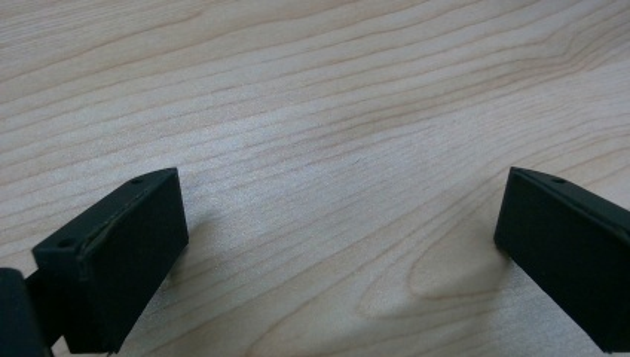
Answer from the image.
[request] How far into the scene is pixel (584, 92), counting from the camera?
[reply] Its depth is about 12.7 centimeters.
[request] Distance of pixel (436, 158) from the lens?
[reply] 11.4 centimeters from the camera.
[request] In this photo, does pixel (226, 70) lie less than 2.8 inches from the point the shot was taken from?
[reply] No
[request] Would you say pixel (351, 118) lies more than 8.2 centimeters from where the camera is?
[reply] Yes
